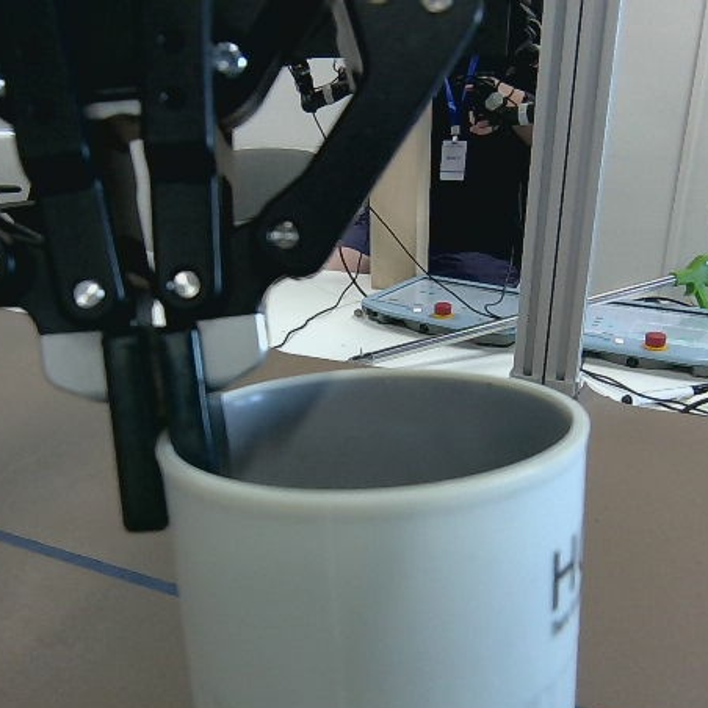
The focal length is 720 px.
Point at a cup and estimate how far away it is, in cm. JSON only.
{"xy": [379, 552], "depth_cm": 11.3}
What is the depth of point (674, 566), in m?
0.49
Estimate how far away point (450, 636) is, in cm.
11.8
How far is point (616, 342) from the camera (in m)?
1.06
